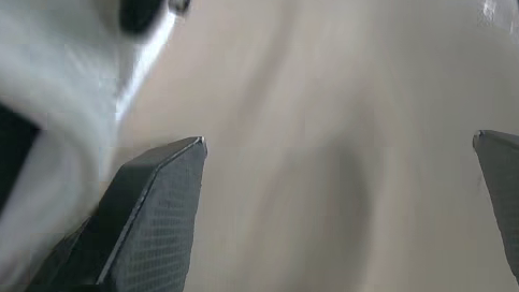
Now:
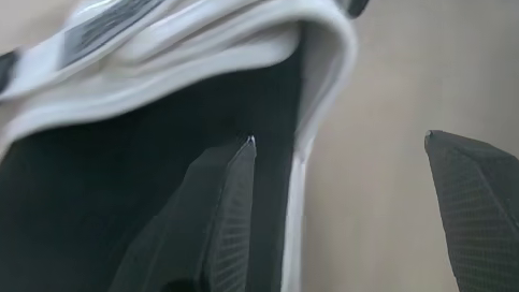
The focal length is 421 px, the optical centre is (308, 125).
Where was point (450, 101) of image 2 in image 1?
[282, 64]
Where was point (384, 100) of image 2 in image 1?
[195, 52]
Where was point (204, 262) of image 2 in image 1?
on the gripper
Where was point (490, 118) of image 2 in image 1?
[324, 92]
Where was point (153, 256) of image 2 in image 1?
on the gripper
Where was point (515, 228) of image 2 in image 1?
on the gripper
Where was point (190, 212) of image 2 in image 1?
on the gripper
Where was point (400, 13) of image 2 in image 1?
out of view
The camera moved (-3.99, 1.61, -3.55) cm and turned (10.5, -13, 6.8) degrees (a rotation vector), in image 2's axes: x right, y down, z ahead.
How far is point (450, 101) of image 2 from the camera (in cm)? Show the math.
In image 1: (282, 64)
Lens distortion: small
Without the rotation = (282, 64) rotated by (-10.5, 13, -6.8) degrees = (376, 139)
Shift in x = 376 - 450 = -74 px
Pixels from centre = 376 - 308 = 68 px
Depth = (focal length × move right - pixels from centre × move ahead) / shift = (421 × (-3.99) - 68 × (-3.55)) / (-74) = (-1679.79 - (-241.4)) / (-74) = -1438.39 / (-74) = 19.4 cm
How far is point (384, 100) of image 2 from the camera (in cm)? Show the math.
In image 1: (195, 52)
Lens distortion: small
Without the rotation = (195, 52) rotated by (-10.5, 13, -6.8) degrees = (291, 139)
Shift in x = 291 - 384 = -93 px
Pixels from centre = 291 - 308 = -17 px
Depth = (focal length × move right - pixels from centre × move ahead) / shift = (421 × (-3.99) - (-17) × (-3.55)) / (-93) = (-1679.79 - 60.35) / (-93) = -1740.14 / (-93) = 18.7 cm
